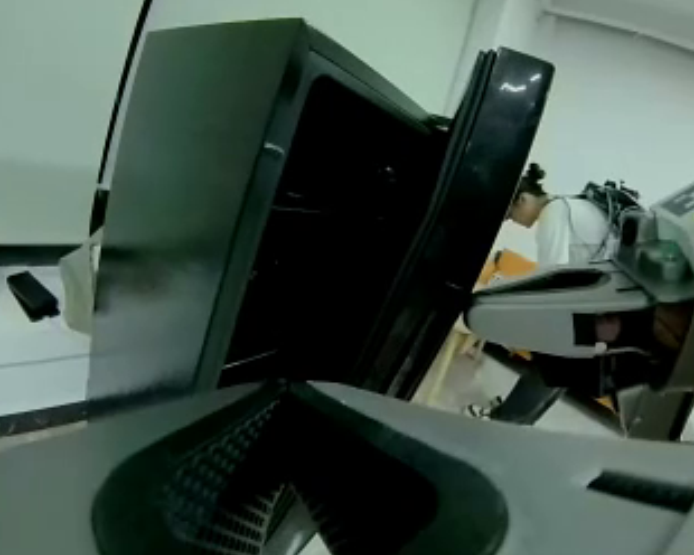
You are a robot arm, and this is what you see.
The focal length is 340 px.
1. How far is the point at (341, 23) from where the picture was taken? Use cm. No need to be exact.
105 cm.
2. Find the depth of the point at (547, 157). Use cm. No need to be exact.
252 cm.
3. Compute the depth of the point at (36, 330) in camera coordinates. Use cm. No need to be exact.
58 cm.
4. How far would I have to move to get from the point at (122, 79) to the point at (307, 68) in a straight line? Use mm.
716 mm.
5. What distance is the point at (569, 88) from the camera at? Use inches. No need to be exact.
91 in.
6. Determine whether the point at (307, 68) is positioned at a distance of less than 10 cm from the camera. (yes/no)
No.
